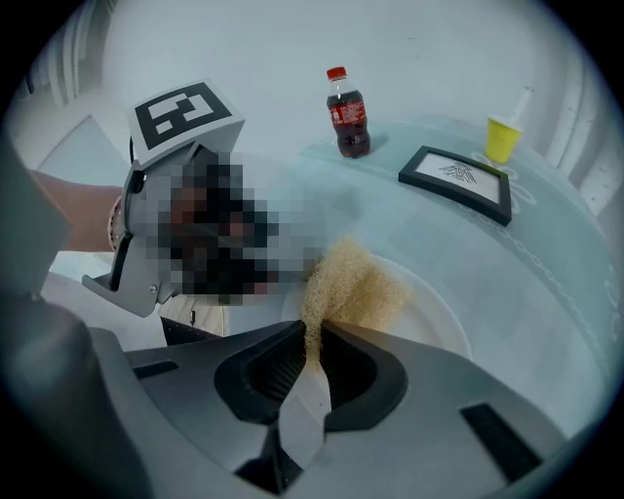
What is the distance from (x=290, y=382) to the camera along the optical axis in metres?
0.08

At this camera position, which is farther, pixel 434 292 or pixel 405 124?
pixel 405 124

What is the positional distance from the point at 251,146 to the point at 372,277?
1.957 feet

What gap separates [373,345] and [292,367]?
0.06 meters

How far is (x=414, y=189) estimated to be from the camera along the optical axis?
166 mm

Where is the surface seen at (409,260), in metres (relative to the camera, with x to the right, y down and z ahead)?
(0.092, 0.010, 0.124)

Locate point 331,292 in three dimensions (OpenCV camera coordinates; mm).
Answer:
(16, 34, 114)

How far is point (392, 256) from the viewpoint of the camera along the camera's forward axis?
13.3 centimetres

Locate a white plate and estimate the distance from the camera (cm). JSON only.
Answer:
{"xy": [435, 319], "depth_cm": 8.3}

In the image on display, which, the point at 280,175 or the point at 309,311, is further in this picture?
the point at 280,175

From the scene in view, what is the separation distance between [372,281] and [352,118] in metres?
0.25

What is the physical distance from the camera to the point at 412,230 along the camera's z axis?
13.8cm

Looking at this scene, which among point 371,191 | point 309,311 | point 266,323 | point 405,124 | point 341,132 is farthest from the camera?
point 405,124

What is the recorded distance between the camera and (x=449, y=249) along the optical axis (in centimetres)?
11.3

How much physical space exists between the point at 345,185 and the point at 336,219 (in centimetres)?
7.3

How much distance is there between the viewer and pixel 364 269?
4.66 inches

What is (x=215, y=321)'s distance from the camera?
3.560ft

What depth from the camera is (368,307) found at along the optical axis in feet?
0.37
